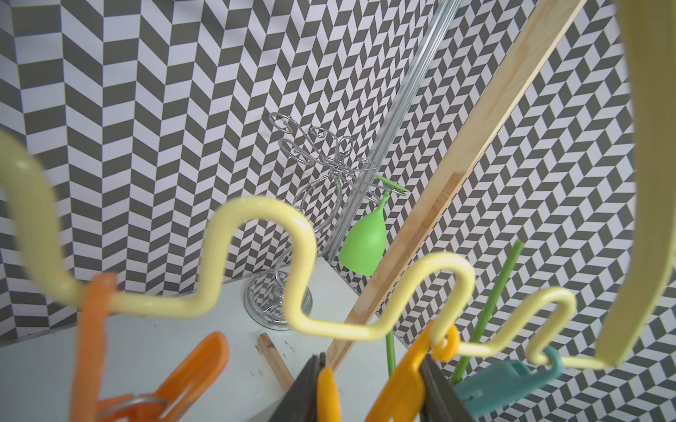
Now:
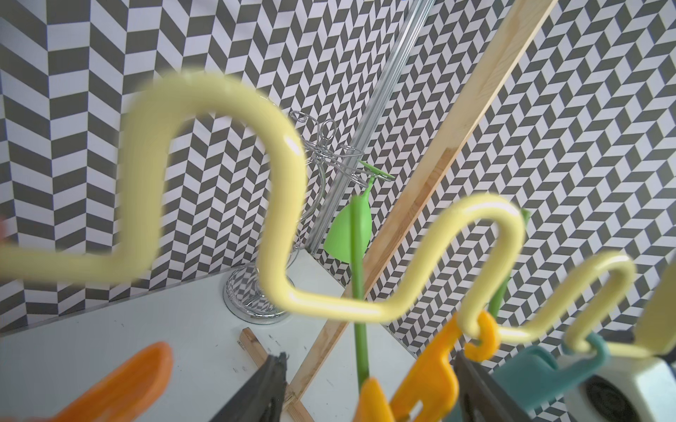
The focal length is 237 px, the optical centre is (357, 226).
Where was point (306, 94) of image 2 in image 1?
[326, 111]
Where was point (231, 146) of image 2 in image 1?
[255, 161]
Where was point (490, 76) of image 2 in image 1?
[498, 102]
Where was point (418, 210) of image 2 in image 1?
[426, 230]
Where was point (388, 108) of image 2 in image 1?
[407, 120]
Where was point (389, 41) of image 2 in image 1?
[408, 56]
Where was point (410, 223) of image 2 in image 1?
[419, 243]
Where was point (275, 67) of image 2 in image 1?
[296, 88]
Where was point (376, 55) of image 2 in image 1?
[395, 70]
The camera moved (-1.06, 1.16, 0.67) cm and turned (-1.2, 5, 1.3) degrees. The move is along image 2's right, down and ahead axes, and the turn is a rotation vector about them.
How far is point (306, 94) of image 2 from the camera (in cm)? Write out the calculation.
Match in image 1: (326, 111)
Lens distortion: small, but non-square pixels can throw off triangulation
Depth by eye ≈ 41.6 cm
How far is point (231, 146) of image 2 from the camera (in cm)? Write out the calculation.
Match in image 1: (255, 161)
Lens distortion: small
Corrected for the turn = (255, 161) rotated by (1.2, -5, -1.3) degrees = (227, 155)
Parallax in y = 155 - 146 = 9 px, too small to triangulate
Depth by eye ≈ 37.4 cm
